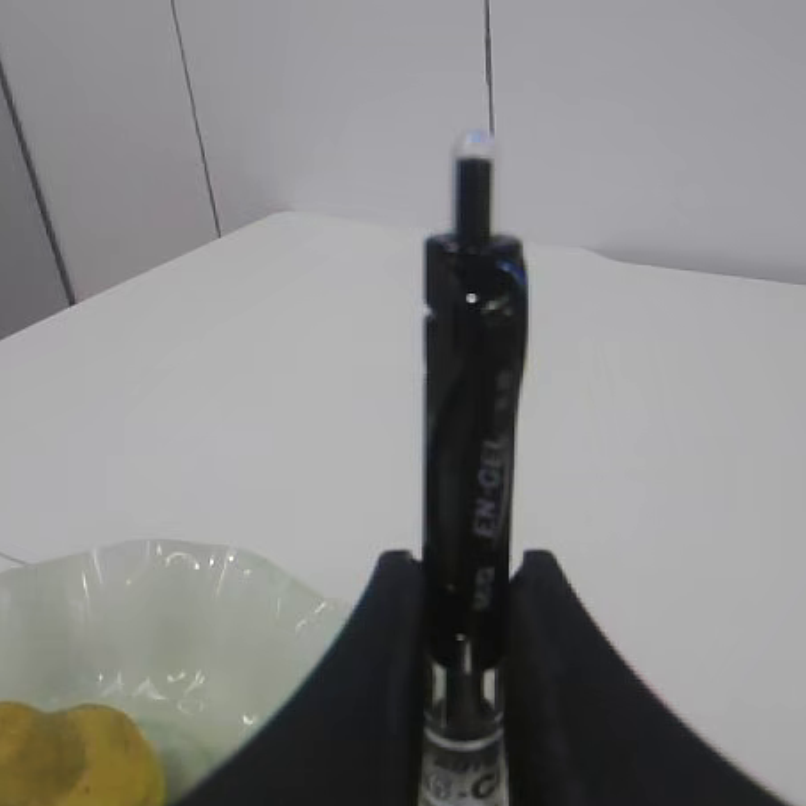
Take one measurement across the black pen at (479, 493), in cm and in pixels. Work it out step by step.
Real size ≈ 1.1 cm
Endpoints: (426, 493), (512, 494)
Size in pixels = √((512 − 426)² + (494 − 493)²) = 86 px
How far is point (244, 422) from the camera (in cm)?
64.5
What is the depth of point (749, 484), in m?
0.543
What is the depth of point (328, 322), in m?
0.795
